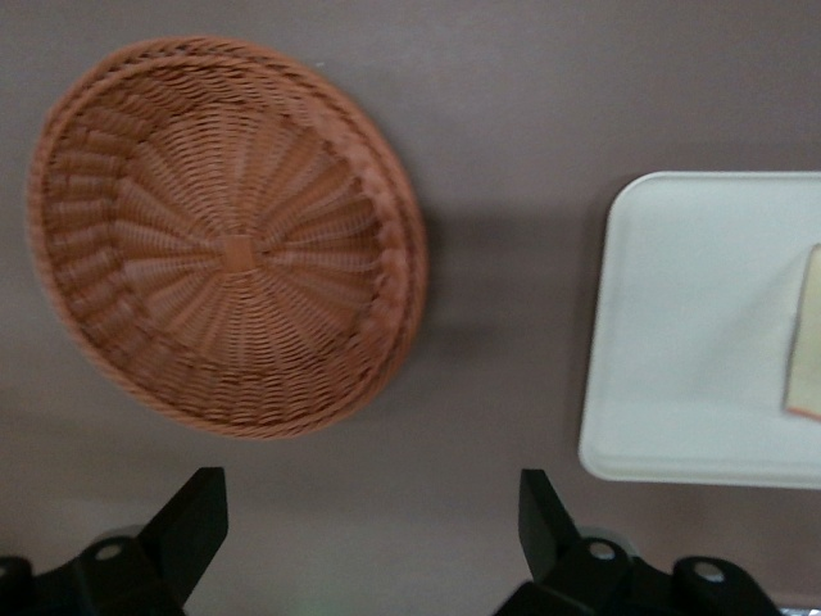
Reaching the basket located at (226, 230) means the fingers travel 133 mm left, 79 mm up and 242 mm forward.
